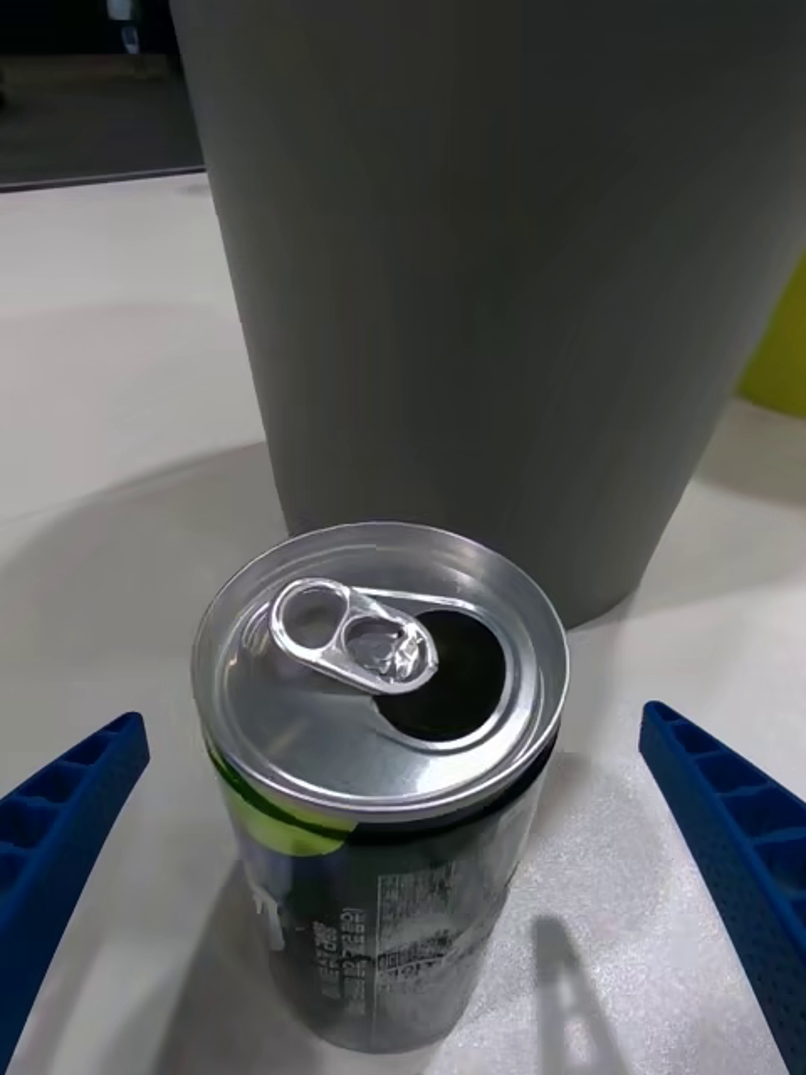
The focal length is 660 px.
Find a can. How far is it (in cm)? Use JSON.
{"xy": [382, 748], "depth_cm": 8.3}
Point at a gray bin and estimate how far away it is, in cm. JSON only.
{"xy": [536, 286], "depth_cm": 13.9}
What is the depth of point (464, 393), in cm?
16.0
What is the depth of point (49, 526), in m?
0.270
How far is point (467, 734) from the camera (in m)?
0.085
